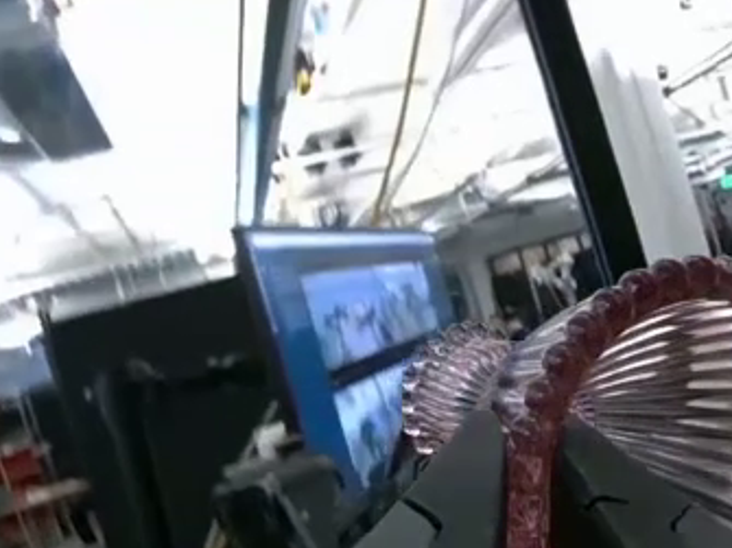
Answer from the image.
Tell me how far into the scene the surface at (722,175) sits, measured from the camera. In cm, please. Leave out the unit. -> 439.9
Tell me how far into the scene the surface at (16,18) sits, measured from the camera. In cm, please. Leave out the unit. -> 299.9
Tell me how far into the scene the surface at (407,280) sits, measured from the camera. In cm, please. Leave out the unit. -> 124.1
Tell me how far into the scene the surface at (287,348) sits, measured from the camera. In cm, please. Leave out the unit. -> 88.4
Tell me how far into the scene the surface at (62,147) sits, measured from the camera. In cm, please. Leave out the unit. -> 389.4
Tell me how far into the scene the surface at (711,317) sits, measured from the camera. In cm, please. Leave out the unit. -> 12.3
